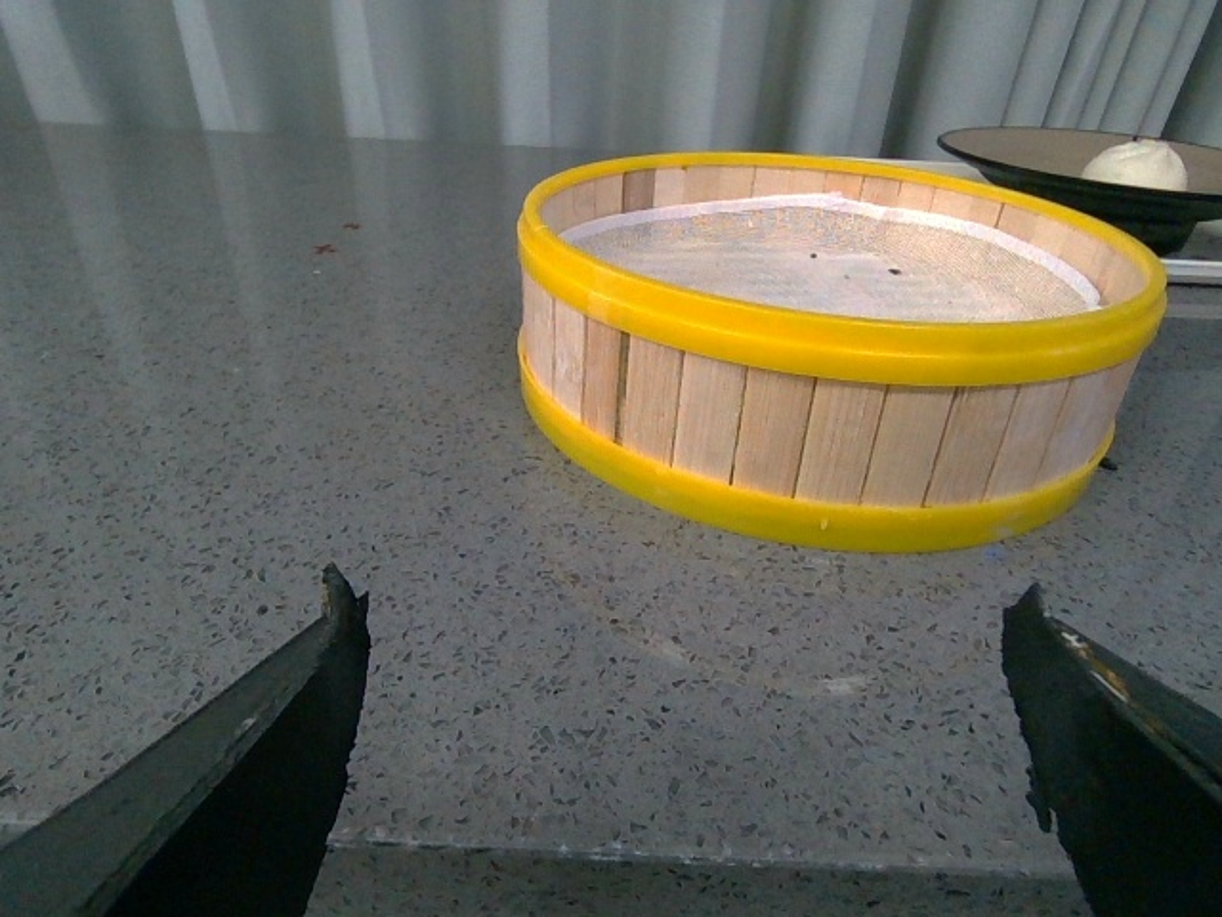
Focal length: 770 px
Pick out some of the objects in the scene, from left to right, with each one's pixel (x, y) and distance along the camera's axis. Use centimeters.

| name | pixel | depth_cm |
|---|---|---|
| round wooden yellow-rimmed container | [802, 428] | 19.8 |
| white round bun | [1146, 163] | 39.5 |

